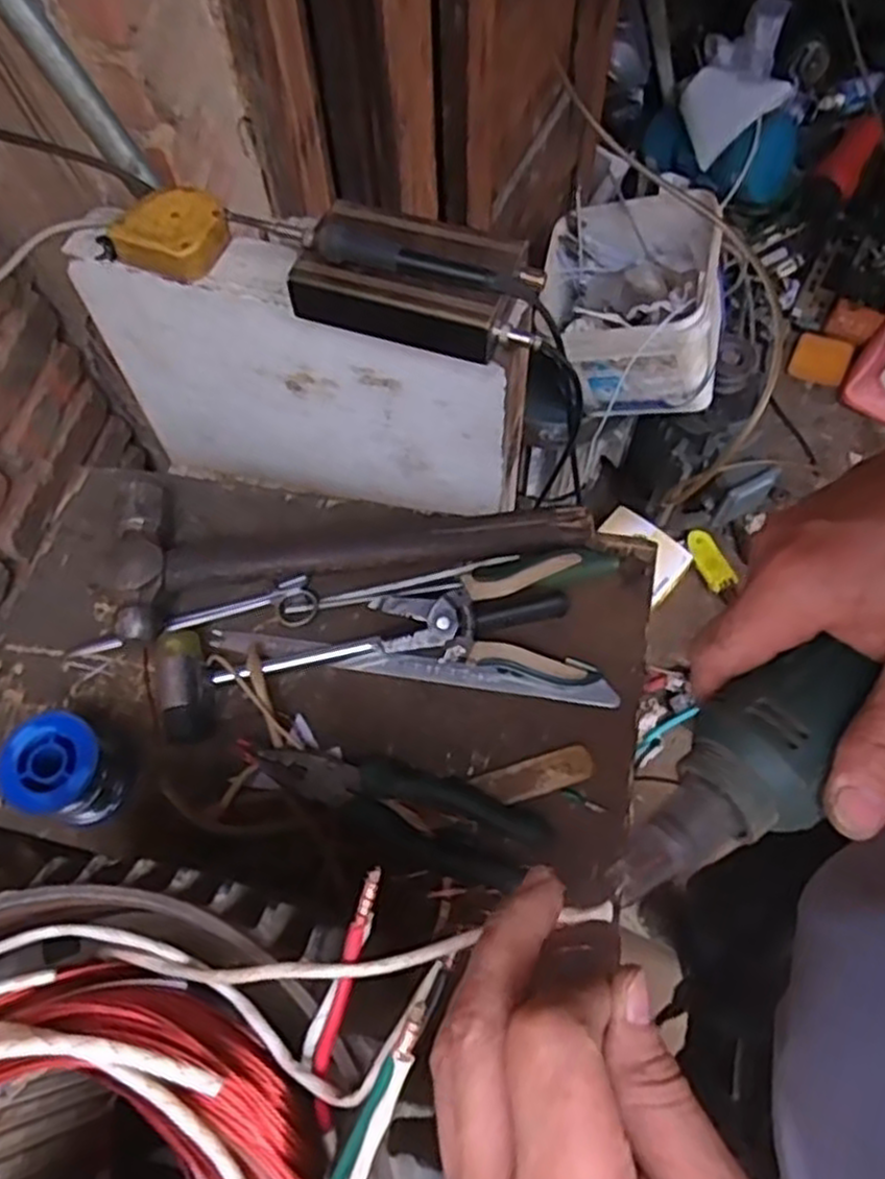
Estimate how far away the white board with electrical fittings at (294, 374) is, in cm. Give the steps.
Edge pixels: (70, 283), (527, 356)
Actual size across the view ≈ 38.8 cm
Size in the image = √((527 − 70)² + (356 − 283)²) = 463 px
Focal length ≈ 790 px
Distance = focal length × actual size / size in the image = 790 × 38.8 / 463 = 66.2 cm
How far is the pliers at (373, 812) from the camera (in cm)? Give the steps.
Edge pixels: (256, 751), (524, 869)
Actual size across the view ≈ 19.2 cm
Size in the image = √((524 − 256)² + (869 − 751)²) = 293 px
Distance = focal length × actual size / size in the image = 790 × 19.2 / 293 = 51.8 cm
